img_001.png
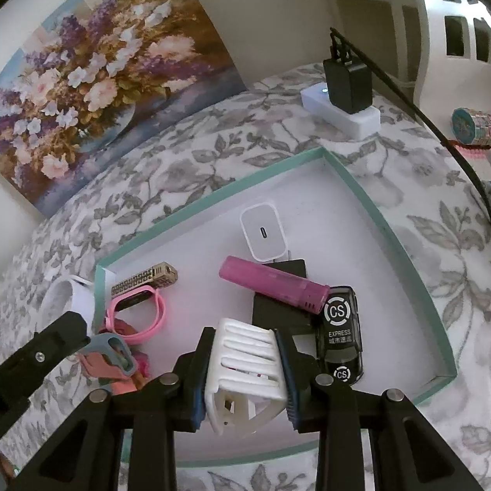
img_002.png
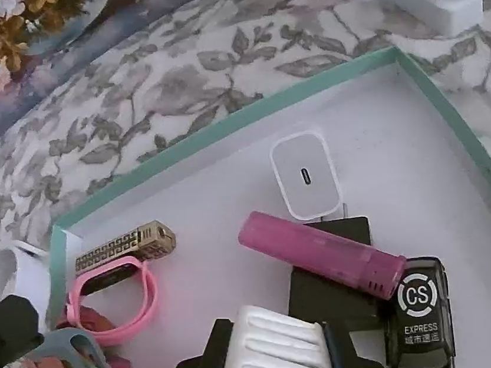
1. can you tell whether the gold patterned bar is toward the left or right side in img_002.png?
left
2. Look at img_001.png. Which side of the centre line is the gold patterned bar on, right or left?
left
